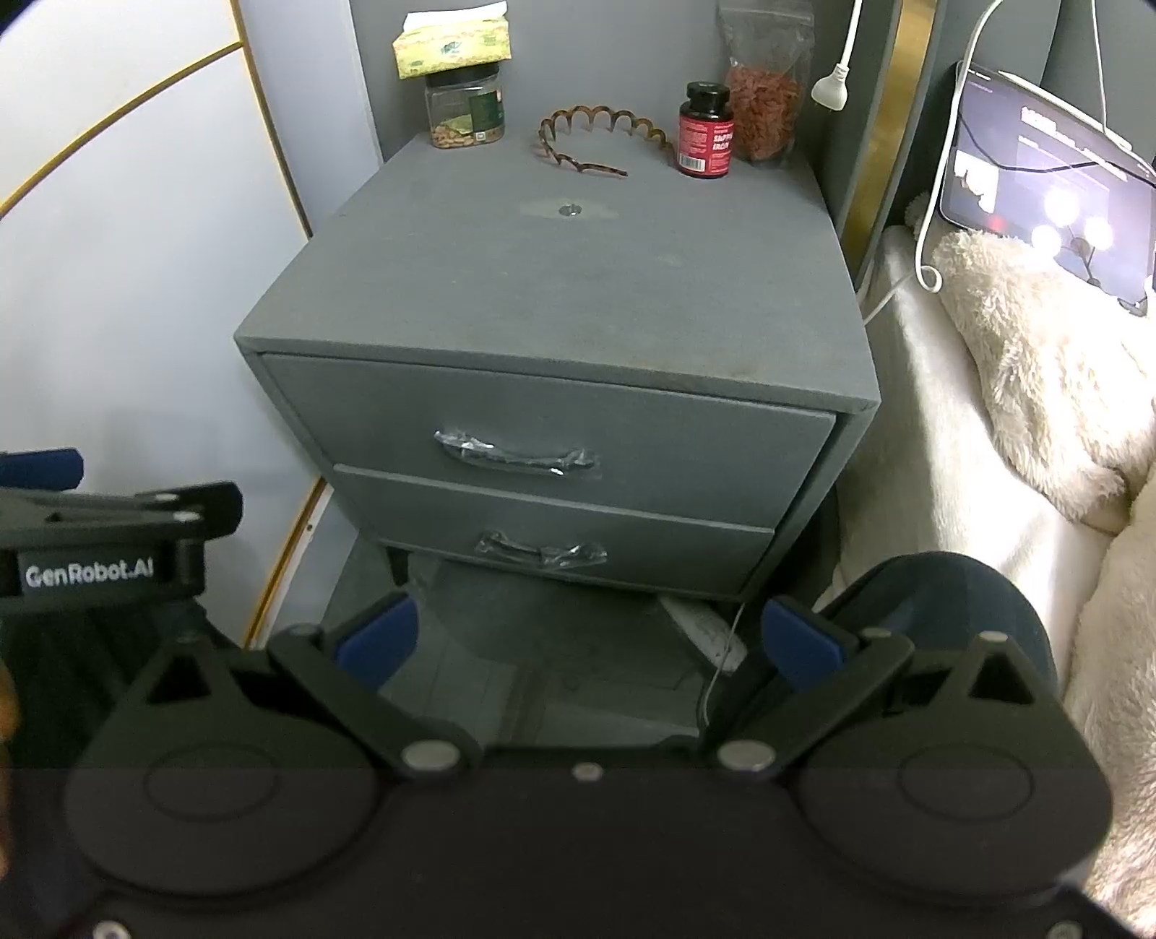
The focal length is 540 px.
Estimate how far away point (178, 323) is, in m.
0.442
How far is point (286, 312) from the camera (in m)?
0.411
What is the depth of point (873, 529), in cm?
42.9
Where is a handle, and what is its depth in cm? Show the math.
Position in the image: (584, 555)
Edges: (477, 545), (606, 561)
Span in pixels = √((606 − 477)² + (561 − 545)²) = 130 px
Actual span ≈ 15.8 cm
Distance = focal length × actual span ÷ span in pixels = 540 × 15.8 ÷ 130 = 65.6 cm
